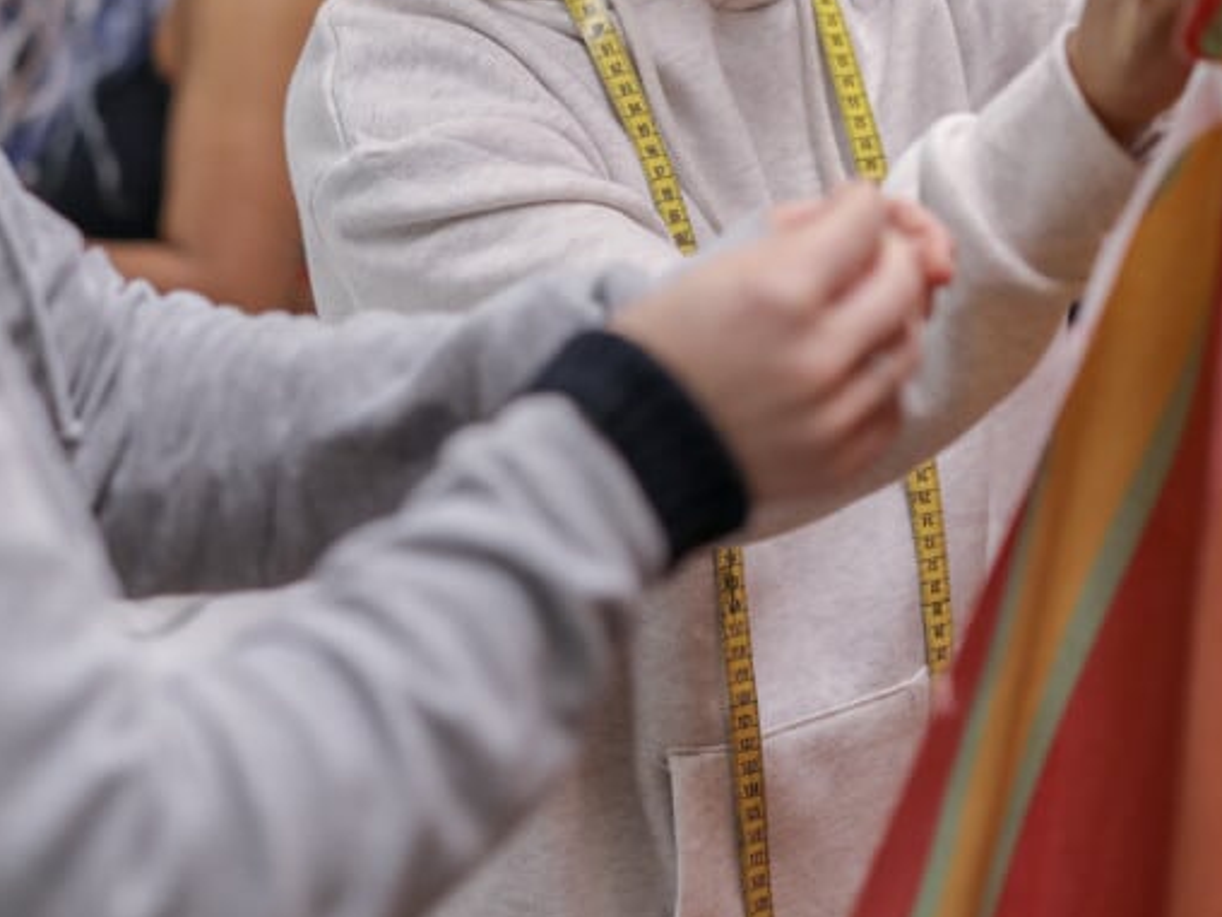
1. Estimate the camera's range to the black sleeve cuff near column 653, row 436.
Maybe 1.52 meters.
